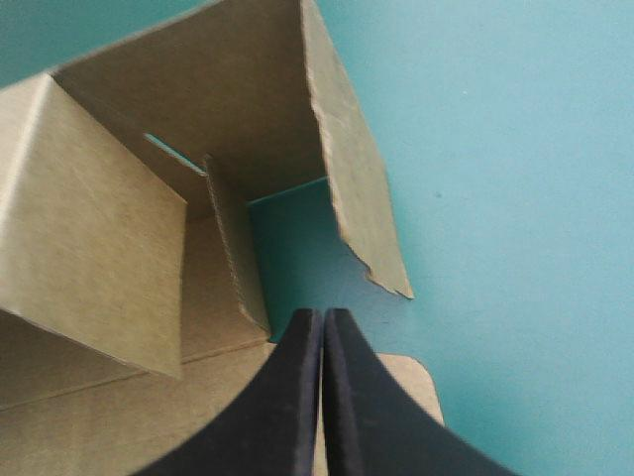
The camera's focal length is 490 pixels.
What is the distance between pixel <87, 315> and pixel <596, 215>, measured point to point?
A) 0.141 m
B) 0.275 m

B

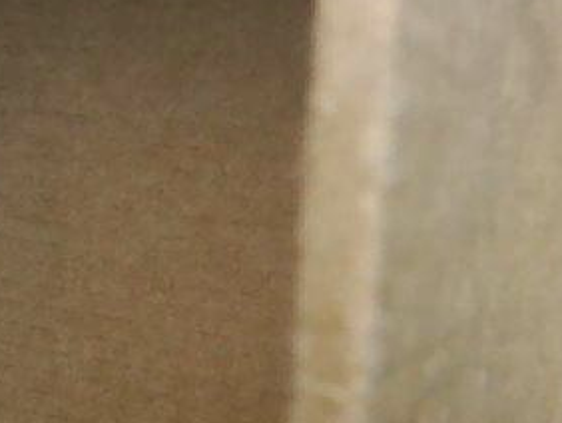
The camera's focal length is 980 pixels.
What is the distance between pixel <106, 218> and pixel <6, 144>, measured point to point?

0.028 m

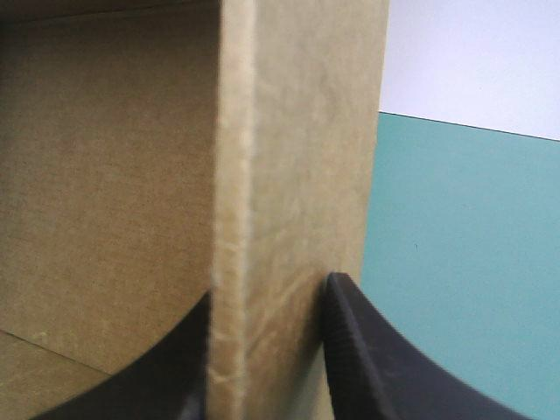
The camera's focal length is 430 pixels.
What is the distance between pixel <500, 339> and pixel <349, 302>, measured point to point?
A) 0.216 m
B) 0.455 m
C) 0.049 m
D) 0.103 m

B

